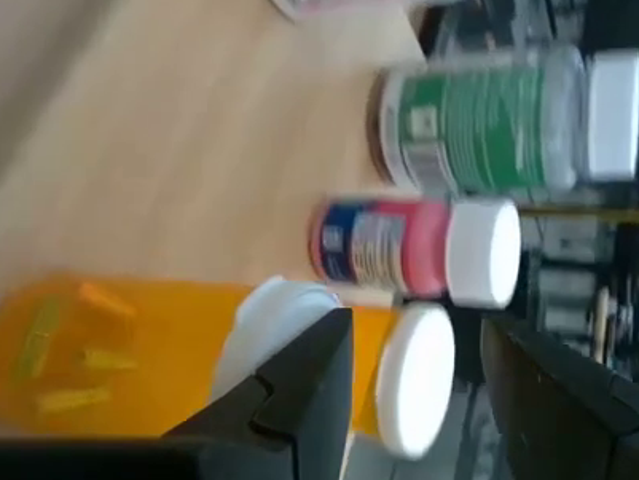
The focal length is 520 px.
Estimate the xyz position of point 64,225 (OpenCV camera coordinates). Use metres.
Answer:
(-0.061, -0.003, 0.130)

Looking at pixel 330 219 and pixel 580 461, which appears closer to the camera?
pixel 580 461

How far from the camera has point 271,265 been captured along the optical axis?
0.634 ft

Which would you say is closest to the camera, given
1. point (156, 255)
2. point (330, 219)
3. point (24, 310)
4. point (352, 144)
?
point (24, 310)

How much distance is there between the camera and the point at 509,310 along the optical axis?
198.0cm

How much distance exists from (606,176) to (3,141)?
0.695ft

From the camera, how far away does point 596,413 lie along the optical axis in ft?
0.19

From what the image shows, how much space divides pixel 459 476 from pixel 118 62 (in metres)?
2.69

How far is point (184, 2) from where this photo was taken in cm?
15.4

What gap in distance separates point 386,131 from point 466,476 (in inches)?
101.36

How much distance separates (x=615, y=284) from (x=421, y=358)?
285.8 centimetres

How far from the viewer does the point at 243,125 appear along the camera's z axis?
0.18 meters

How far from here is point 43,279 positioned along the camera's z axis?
12.7 cm

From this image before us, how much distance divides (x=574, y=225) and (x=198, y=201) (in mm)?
3073

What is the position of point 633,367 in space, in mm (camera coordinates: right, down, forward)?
(1620, 659, 2480)

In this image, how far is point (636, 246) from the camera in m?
2.56

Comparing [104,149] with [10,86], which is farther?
[10,86]

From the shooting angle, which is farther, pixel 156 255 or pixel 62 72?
pixel 156 255

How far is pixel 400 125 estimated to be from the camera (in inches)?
9.22

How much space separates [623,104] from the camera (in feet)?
0.62

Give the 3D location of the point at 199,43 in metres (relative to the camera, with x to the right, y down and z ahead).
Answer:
(-0.036, -0.060, 0.160)

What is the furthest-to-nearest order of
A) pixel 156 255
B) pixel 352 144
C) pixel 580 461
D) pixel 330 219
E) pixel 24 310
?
1. pixel 352 144
2. pixel 330 219
3. pixel 156 255
4. pixel 24 310
5. pixel 580 461
